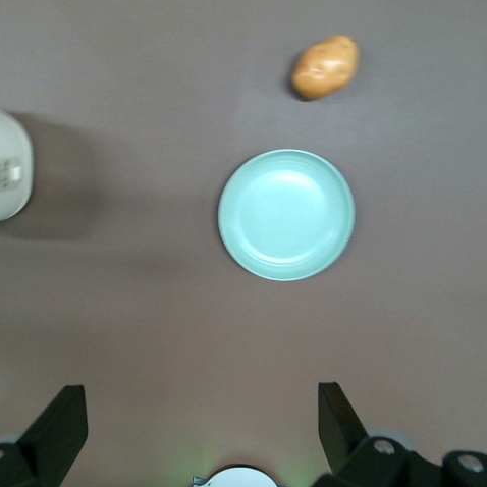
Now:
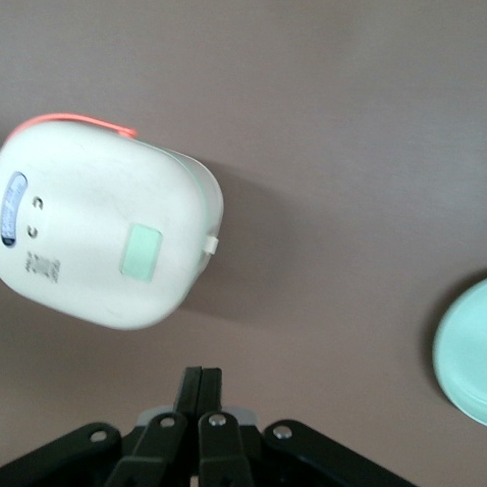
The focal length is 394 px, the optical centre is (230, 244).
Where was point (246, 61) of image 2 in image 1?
[24, 24]
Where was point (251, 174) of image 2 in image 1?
[52, 117]
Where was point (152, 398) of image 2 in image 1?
[22, 321]
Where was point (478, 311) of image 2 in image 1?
[246, 193]
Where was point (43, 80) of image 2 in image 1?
out of view
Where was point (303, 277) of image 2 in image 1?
[114, 194]
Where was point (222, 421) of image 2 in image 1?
on the gripper
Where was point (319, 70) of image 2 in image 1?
[83, 23]
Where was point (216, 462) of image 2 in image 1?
on the gripper
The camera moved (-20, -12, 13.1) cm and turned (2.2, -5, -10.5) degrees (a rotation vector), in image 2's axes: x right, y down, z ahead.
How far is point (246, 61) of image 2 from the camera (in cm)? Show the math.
Match in image 1: (24, 24)
Lens distortion: small
With the camera's turn undone = (24, 24) rotated by (-2.2, 5, 10.5) degrees = (109, 22)
Shift in x = 109 − 246 = -137 px
Pixels from centre = 109 − 230 = -121 px
Depth = (focal length × move right − pixels from centre × move ahead) / shift = (394 × (-20) − (-121) × 13.1) / (-137) = (-7880 − (-1585.1)) / (-137) = -6294.9 / (-137) = 45.9 cm
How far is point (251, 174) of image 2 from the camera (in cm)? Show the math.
Match in image 1: (52, 117)
Lens distortion: small
With the camera's turn undone = (52, 117) rotated by (-2.2, 5, 10.5) degrees = (117, 111)
Shift in x = 117 − 251 = -134 px
Pixels from centre = 117 − 230 = -113 px
Depth = (focal length × move right − pixels from centre × move ahead) / shift = (394 × (-20) − (-113) × 13.1) / (-134) = (-7880 − (-1480.3)) / (-134) = -6399.7 / (-134) = 47.8 cm
